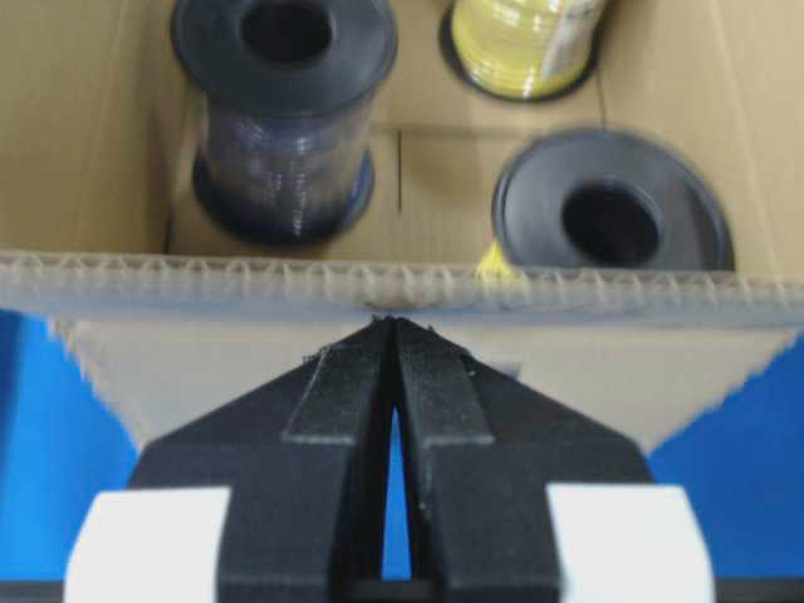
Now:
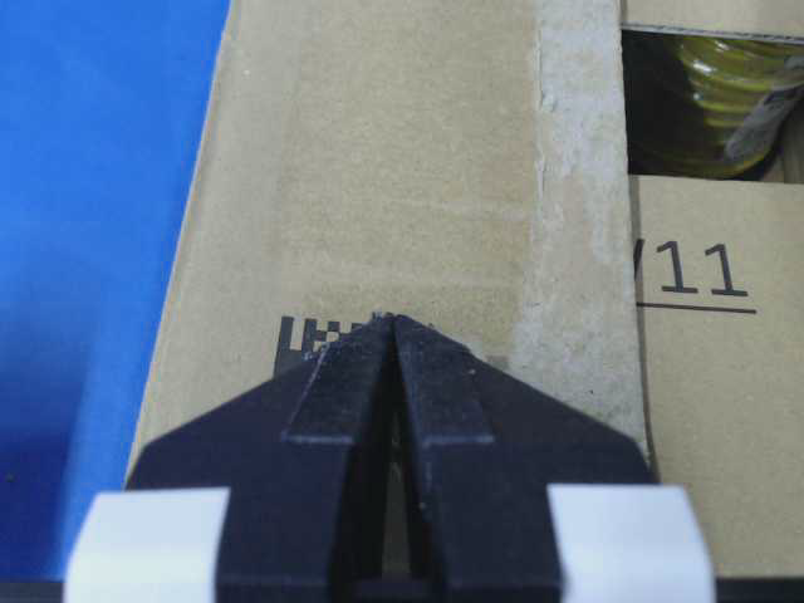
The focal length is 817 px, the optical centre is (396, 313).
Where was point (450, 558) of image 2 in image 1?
on the gripper
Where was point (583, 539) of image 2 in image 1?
on the gripper
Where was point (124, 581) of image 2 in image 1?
on the gripper
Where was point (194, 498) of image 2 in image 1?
on the gripper
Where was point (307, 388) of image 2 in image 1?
on the gripper
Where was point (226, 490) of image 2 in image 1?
on the gripper
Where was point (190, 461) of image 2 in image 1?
on the gripper
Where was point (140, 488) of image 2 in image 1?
on the gripper
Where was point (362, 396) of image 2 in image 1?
on the gripper
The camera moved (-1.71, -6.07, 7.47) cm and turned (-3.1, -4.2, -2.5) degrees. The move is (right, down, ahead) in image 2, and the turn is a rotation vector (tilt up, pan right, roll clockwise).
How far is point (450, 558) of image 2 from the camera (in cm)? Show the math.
Match in image 1: it moves with the camera, so can't triangulate
Depth by eye ≈ 7.6 cm
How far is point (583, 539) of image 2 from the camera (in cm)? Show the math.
Match in image 1: it moves with the camera, so can't triangulate
Depth by eye ≈ 7.9 cm
